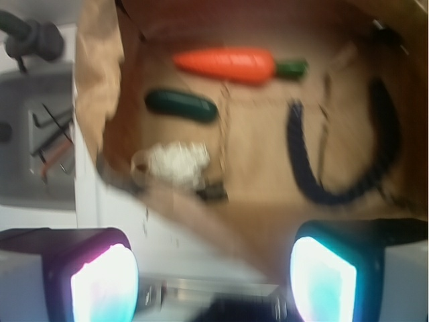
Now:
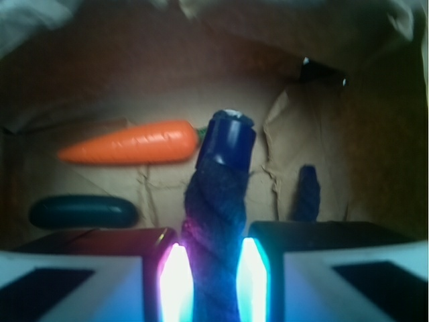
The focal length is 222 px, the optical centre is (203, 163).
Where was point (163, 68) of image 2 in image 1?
[261, 7]
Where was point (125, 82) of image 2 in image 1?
[230, 14]
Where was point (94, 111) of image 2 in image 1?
[200, 34]
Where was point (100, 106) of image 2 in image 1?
[205, 30]
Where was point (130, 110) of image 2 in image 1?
[226, 37]
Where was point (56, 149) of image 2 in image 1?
[167, 57]
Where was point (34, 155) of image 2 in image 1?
[150, 59]
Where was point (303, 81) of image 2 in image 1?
[370, 41]
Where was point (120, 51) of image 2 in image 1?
out of view
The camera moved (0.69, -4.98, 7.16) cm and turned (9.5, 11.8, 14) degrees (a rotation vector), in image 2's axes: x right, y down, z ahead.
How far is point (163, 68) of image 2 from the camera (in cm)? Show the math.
In image 1: (261, 7)
Lens distortion: too large to triangulate
Depth by eye ≈ 16.7 cm
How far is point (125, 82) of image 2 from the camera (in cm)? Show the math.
In image 1: (230, 14)
Lens distortion: too large to triangulate
Depth by eye ≈ 17.1 cm
